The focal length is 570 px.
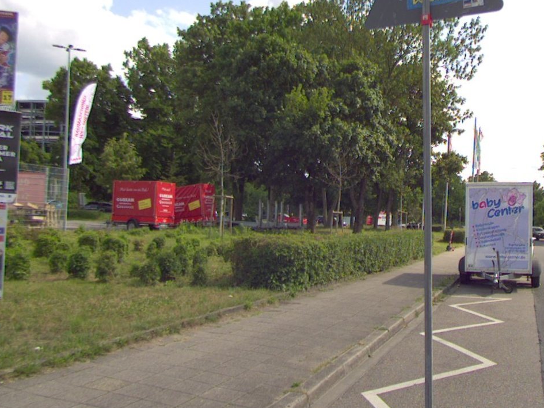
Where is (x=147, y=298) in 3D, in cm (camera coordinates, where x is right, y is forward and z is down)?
(-172, 829, 129)

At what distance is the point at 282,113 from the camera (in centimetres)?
3163

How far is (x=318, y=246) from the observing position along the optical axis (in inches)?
423

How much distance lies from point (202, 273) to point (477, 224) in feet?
21.7

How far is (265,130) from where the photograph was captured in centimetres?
3222

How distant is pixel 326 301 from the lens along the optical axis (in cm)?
946

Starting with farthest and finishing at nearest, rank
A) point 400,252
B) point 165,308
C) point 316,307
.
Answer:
point 400,252 → point 316,307 → point 165,308

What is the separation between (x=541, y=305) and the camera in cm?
1014

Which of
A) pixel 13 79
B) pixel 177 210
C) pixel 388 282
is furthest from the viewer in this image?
pixel 177 210

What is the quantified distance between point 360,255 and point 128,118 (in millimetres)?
64870

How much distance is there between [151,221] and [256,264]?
59.3 ft

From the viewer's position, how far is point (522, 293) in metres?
12.0

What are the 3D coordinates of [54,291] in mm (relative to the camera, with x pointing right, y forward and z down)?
(-3075, 8639, 1213)

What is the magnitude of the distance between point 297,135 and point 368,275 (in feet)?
55.3

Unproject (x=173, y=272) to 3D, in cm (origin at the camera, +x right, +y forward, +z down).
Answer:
(-171, 1037, 117)

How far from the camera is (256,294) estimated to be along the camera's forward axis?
9.17 m

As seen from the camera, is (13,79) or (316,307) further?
(316,307)

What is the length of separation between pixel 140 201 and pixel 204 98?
2795 centimetres

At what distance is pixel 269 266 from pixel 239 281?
2.19 ft

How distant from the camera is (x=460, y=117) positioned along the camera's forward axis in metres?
36.0

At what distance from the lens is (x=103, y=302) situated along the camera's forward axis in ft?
25.0

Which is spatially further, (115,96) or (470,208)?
(115,96)
